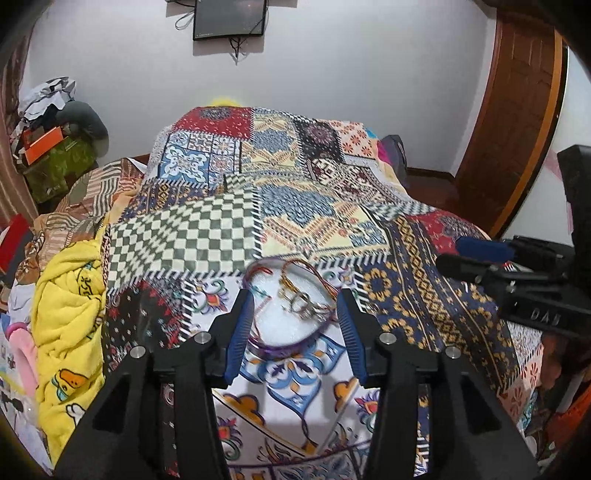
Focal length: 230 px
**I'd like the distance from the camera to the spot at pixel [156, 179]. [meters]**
It's roughly 0.443 m from the lens.

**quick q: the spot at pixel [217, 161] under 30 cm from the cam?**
no

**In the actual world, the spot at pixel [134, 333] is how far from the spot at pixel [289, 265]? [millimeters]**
They're about 203 mm apart.

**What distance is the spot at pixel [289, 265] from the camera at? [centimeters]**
Its depth is about 24.0 cm.

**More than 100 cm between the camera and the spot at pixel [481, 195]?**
yes

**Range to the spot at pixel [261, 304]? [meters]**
Maybe 0.213 m.

